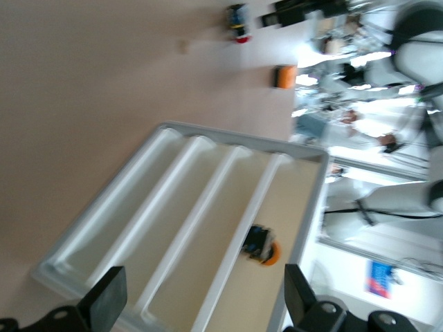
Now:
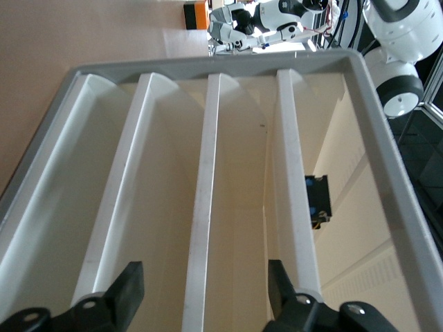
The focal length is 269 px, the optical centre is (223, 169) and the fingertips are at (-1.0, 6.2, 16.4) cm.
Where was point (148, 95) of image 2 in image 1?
[195, 148]
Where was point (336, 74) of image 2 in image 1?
[317, 163]
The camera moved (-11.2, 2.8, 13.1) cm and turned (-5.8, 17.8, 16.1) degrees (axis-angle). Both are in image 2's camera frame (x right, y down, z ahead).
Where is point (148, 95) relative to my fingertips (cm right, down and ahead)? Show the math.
Same point in image 1: (195, 148)
Lens distortion: small
With the camera's turn undone = (195, 148) rotated by (5.8, -17.8, -16.1) degrees = (95, 139)
Shift in x = 95 - 148 = -53 px
Pixels from centre = 95 - 223 = -128 px
Depth = (focal length * move right - pixels from centre * move ahead) / shift = (269 * (-11.2) - (-128) * 13.1) / (-53) = (-3012.8 - (-1676.8)) / (-53) = -1336 / (-53) = 25.2 cm
Right of the camera = (x - centre x) * depth / focal length = (148 - 223) * 25.2 / 269 = -7.0 cm
Down from the camera = (y - centre y) * depth / focal length = (95 - 169) * 25.2 / 269 = -6.9 cm
Offset = (right, down, depth) - fingertips = (-7.0, -6.9, 25.2) - (-1.0, 6.2, 16.4) = (-6.0, -13.1, 8.8) cm
Is that point where the fingertips would close? no
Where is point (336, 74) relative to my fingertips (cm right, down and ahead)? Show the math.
Same point in image 1: (317, 163)
Lens distortion: small
With the camera's turn undone = (317, 163) rotated by (5.8, -17.8, -16.1) degrees = (223, 123)
Shift in x = 223 - 336 = -113 px
Pixels from centre = 223 - 223 = 0 px
Depth = (focal length * move right - pixels from centre * move ahead) / shift = (269 * (-11.2) - 0 * 13.1) / (-113) = (-3012.8 - 0) / (-113) = -3012.8 / (-113) = 26.7 cm
Right of the camera: about 11.3 cm
Down from the camera: about -9.5 cm
Offset = (right, down, depth) - fingertips = (11.3, -9.5, 26.7) - (-1.0, 6.2, 16.4) = (12.3, -15.7, 10.3) cm
Is that point where the fingertips would close? no
